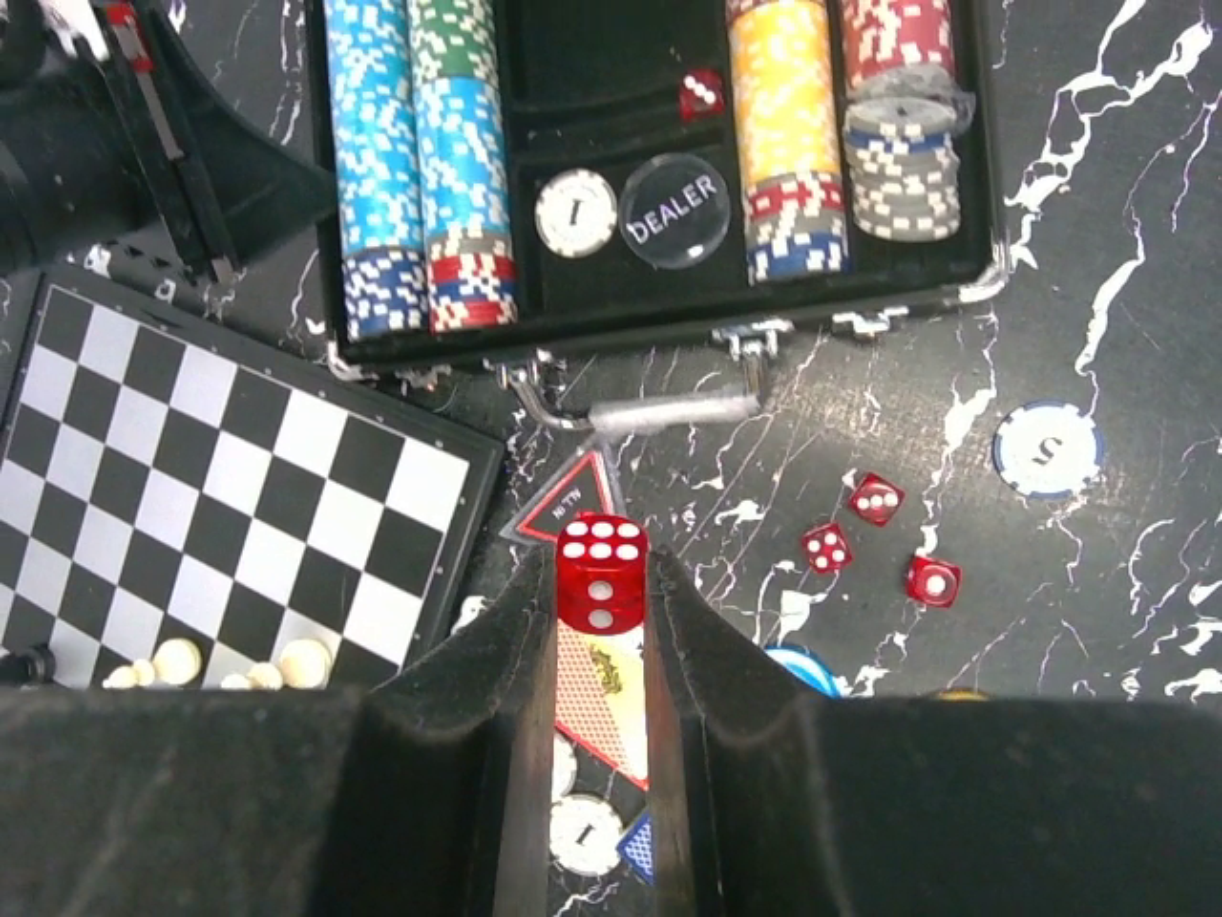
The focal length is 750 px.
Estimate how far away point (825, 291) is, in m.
0.295
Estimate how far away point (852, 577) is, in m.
0.326
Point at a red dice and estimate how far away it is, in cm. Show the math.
Position in the image: (936, 581)
Opposite edges: (927, 604), (939, 560)
Size in the image = √((939 - 927)² + (604 - 560)²) = 46 px
True size ≈ 1.8 cm
Depth = focal length · true size / size in the image = 750 · 1.8 / 46 = 29.3 cm
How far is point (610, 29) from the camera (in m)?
0.341
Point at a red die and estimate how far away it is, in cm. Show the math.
Position in the image: (600, 549)
Opposite edges: (602, 514), (602, 633)
Size in the image = 633 - 514 = 119 px
True size ≈ 2.3 cm
Depth = focal length · true size / size in the image = 750 · 2.3 / 119 = 14.5 cm
